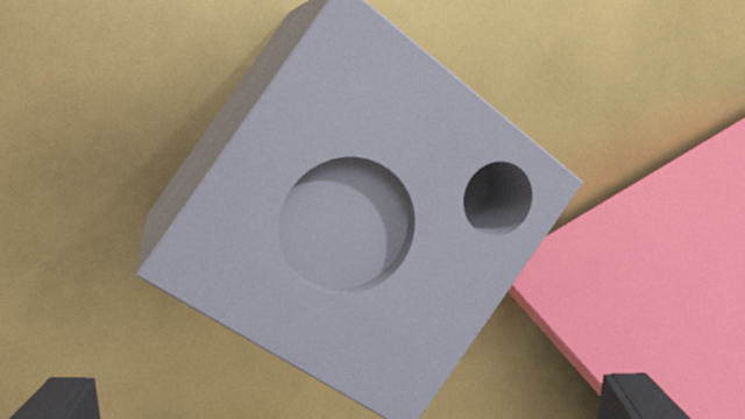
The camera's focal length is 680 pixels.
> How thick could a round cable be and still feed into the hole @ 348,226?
about 3.1 cm
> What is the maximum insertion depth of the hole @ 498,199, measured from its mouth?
about 2.3 cm
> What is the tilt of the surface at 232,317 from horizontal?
about 0°
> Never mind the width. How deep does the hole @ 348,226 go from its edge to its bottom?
about 0.5 cm
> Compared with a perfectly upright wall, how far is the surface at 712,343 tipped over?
about 30°
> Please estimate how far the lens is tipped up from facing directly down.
about 19°
